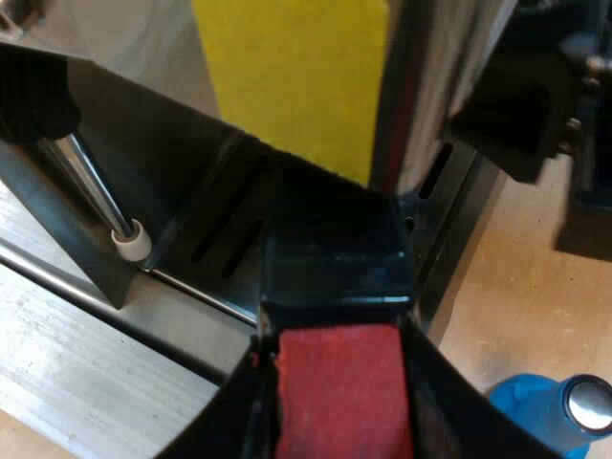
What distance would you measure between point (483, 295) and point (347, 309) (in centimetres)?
24.5

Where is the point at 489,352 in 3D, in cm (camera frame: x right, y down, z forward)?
(9.2, 5.7, 30.4)

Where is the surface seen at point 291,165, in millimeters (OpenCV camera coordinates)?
(-4, -14, 103)

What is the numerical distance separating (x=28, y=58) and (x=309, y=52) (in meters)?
0.10

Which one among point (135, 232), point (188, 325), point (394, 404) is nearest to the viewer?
point (394, 404)

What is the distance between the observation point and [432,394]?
87mm

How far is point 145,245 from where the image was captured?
23.5 cm

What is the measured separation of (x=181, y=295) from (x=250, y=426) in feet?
0.60

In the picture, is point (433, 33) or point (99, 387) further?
point (99, 387)

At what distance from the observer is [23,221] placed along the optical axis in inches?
10.93

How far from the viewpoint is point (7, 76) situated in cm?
14.0

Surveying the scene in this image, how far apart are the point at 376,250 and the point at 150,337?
0.598 ft

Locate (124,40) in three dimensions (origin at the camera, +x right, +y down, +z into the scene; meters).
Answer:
(-0.029, -0.031, 0.090)

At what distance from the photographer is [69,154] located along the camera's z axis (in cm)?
17.4

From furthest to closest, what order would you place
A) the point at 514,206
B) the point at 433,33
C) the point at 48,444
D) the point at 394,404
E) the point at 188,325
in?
the point at 514,206 → the point at 48,444 → the point at 188,325 → the point at 394,404 → the point at 433,33

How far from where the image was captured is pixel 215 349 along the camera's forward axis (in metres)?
0.25

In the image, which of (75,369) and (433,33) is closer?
(433,33)

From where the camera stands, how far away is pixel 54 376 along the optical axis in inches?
9.67

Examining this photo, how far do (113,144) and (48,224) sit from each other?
35mm

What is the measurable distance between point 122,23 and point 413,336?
0.07 m

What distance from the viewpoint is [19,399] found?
241 mm

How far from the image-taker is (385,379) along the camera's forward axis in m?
0.09

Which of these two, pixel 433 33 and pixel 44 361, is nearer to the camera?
pixel 433 33
